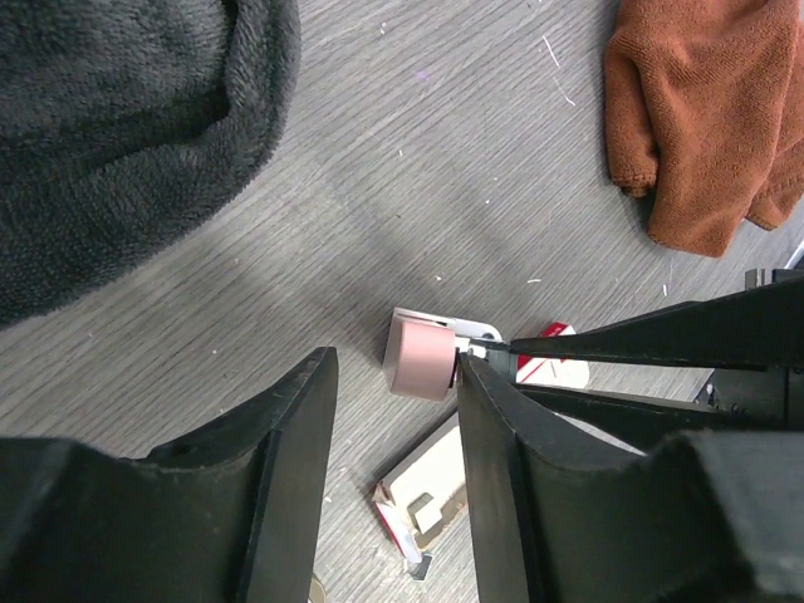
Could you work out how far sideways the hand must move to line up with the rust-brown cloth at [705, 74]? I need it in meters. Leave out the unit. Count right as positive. 0.154
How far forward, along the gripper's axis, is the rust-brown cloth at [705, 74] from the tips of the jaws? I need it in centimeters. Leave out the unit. 16.4
